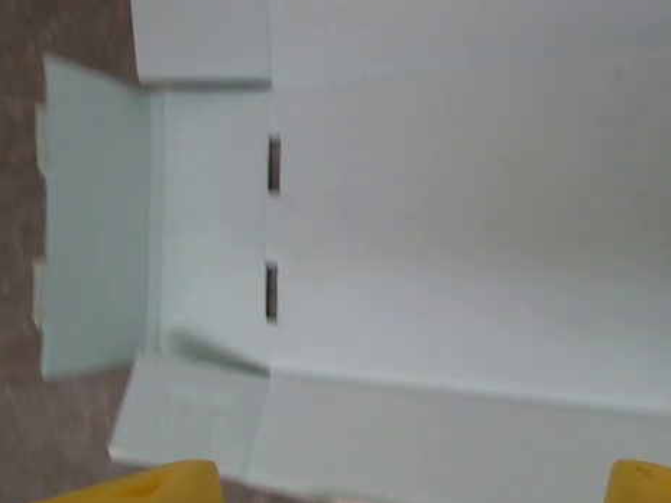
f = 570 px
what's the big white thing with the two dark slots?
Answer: It looks like an unfolded cardboard box.
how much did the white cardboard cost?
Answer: Can't tell from a photo.
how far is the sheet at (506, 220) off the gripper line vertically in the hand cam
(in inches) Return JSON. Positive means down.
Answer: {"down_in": -0.5}
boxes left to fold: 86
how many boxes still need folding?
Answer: 86 boxes
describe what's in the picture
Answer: A blurry close-up of an unfolded white cardboard box with slots and flaps on a brown surface, with yellow gripper tips at the bottom edge.
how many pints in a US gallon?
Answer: 8 pints
